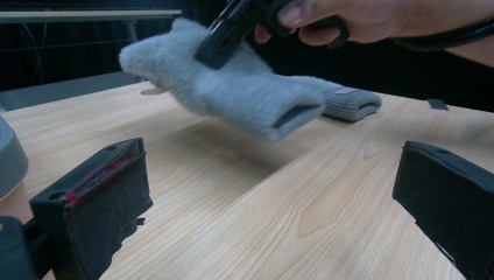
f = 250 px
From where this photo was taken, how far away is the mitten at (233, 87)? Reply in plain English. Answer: Looking through the camera, the mitten at (233, 87) is about 19.8 cm away.
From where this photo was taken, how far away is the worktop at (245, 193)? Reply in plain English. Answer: Looking through the camera, the worktop at (245, 193) is about 20.9 cm away.
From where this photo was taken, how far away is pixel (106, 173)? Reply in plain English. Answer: Looking through the camera, pixel (106, 173) is about 6.7 cm away.
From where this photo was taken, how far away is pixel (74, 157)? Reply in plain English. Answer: Looking through the camera, pixel (74, 157) is about 26.6 cm away.
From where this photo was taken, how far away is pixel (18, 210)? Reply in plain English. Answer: Looking through the camera, pixel (18, 210) is about 10.1 cm away.
